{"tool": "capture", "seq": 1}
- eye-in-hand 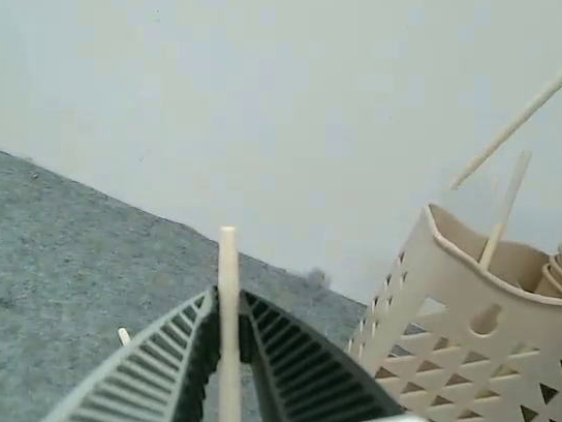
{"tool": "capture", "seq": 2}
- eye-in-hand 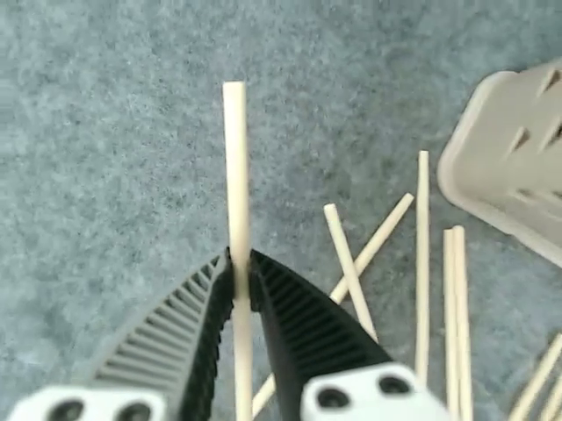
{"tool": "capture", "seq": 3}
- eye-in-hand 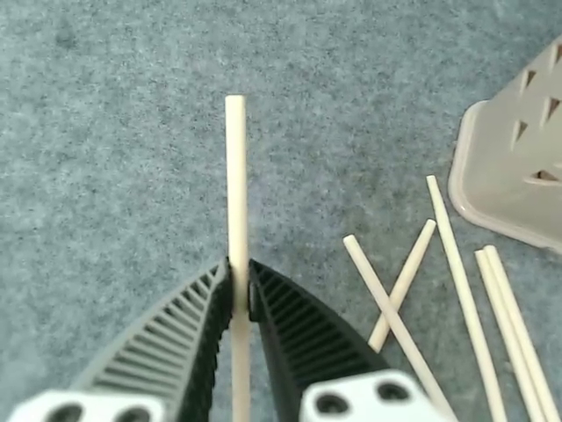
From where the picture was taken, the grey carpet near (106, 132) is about 191mm away.
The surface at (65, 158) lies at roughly 185mm from the camera.
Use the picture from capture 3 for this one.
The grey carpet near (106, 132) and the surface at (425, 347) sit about 179mm from each other.
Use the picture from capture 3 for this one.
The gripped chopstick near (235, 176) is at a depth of 125mm.
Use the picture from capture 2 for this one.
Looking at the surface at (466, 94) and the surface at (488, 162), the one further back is the surface at (466, 94).
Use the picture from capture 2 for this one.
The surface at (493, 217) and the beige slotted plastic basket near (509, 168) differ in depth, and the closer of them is the beige slotted plastic basket near (509, 168).
